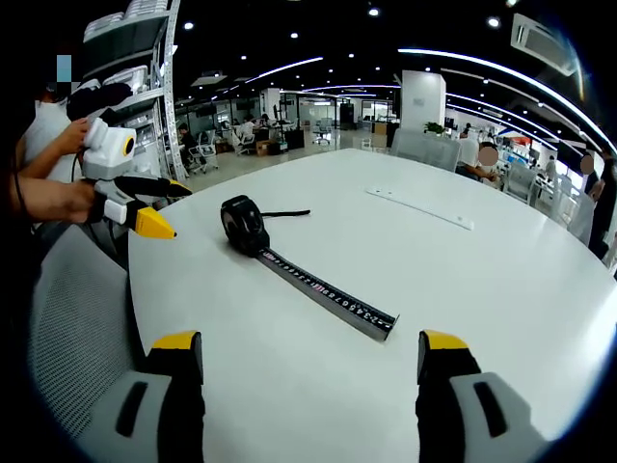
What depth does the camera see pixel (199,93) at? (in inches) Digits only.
170
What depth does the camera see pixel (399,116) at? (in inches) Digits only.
183
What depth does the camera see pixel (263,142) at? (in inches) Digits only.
184
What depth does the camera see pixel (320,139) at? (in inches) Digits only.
210
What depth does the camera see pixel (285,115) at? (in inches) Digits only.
208
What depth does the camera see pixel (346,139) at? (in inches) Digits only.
199
